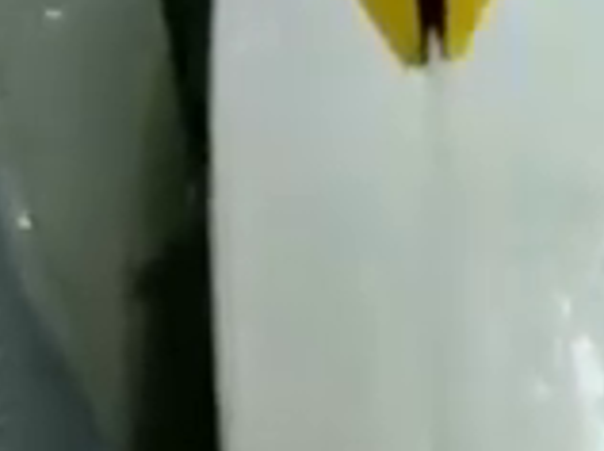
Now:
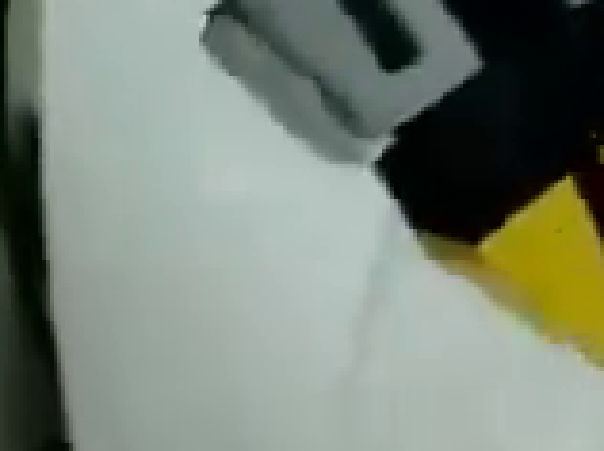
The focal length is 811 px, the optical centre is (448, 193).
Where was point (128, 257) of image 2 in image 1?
[293, 43]
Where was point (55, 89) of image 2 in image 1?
out of view
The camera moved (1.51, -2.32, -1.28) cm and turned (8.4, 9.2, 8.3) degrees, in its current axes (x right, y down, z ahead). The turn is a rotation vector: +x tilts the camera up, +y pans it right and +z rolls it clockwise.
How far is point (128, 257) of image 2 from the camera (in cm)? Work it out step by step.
Match in image 1: (293, 43)
Lens distortion: too large to triangulate
Estimated depth ≈ 26.4 cm
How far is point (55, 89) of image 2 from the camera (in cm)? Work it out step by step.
Match in image 1: out of view, so can't triangulate
Estimated depth ≈ 30.7 cm
